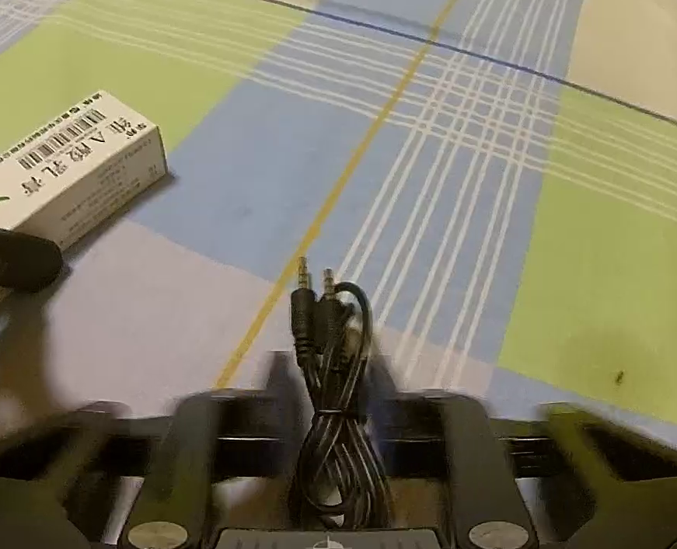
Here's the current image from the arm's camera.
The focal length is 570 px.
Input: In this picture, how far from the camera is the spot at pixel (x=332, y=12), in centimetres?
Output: I'd estimate 28.9 centimetres.
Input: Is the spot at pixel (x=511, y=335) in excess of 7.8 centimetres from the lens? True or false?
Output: True.
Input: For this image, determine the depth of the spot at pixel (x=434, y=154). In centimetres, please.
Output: Looks like 22.8 centimetres.
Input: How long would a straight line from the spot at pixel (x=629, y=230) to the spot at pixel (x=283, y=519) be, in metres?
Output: About 0.167 metres.
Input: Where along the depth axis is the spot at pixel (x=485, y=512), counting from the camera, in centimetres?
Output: It's about 6.4 centimetres away.
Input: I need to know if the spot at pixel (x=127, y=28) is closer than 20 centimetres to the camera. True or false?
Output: False.
